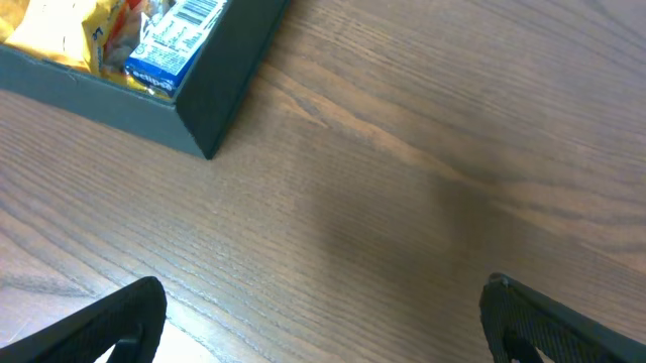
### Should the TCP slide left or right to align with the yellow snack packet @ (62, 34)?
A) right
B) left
B

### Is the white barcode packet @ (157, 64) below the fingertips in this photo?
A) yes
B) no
B

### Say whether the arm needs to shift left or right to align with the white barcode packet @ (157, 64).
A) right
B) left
B

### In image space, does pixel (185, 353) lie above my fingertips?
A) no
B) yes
A

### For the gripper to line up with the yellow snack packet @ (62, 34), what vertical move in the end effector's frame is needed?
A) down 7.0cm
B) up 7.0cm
B

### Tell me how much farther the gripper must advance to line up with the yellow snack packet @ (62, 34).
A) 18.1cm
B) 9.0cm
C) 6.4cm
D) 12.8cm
D

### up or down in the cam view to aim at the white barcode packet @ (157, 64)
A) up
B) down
A

